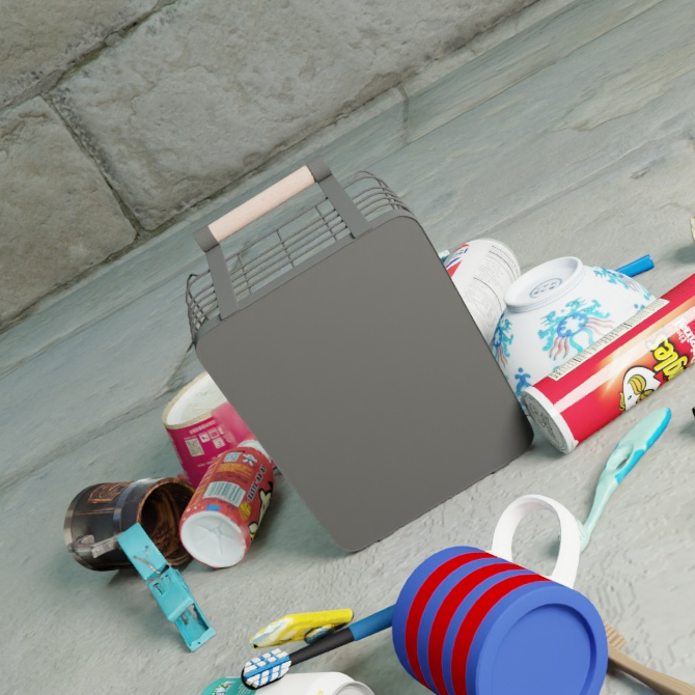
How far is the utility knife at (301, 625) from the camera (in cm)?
53.8
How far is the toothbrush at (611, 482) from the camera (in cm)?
57.8
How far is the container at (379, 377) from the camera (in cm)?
67.9
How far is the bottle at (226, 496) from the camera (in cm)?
80.9
